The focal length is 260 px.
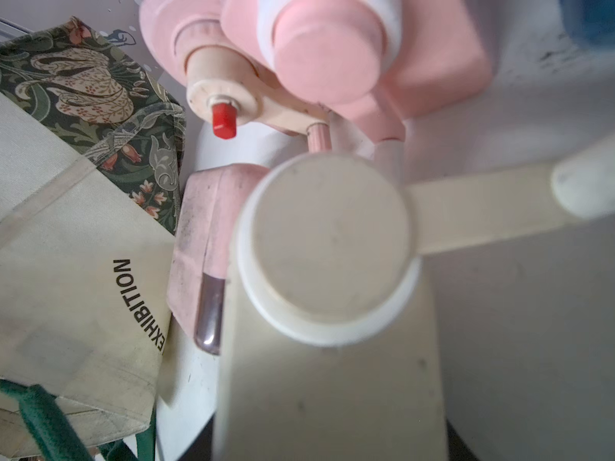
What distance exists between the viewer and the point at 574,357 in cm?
6.1

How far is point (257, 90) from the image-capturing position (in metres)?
0.097

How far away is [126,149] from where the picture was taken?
249mm

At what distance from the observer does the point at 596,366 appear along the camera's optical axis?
5.8cm

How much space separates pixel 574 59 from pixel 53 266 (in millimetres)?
316

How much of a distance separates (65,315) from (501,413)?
27.9cm

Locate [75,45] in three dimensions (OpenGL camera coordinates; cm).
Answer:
(-19.9, 14.9, -23.9)

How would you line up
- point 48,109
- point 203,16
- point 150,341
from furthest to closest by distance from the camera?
point 150,341
point 48,109
point 203,16

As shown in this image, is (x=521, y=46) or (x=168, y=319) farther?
(x=168, y=319)

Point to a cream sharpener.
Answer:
(329, 360)

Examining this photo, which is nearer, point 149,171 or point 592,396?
point 592,396

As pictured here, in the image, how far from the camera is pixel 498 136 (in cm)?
7.6

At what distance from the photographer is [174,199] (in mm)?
283

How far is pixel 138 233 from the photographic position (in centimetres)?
26.0

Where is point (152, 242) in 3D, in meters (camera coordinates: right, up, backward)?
(-0.151, -0.011, -0.268)

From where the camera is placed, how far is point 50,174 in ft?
0.718

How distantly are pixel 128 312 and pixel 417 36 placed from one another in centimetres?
28.5
